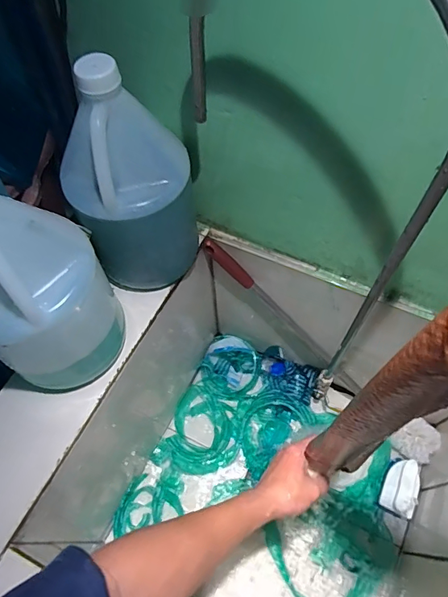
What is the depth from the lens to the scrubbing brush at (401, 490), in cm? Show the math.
Edges: (412, 459), (396, 516)
Actual size across the line of sight ≈ 10.8 cm
Size in pixels = √((412 - 396)² + (516 - 459)²) = 59 px
Focal length ≈ 420 px
Depth = focal length × actual size / size in pixels = 420 × 10.8 / 59 = 76.9 cm
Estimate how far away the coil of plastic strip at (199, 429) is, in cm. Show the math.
Edges: (199, 385), (199, 474)
Actual size across the line of sight ≈ 18.0 cm
Size in pixels = 474 - 385 = 89 px
Depth = focal length × actual size / size in pixels = 420 × 18.0 / 89 = 84.9 cm
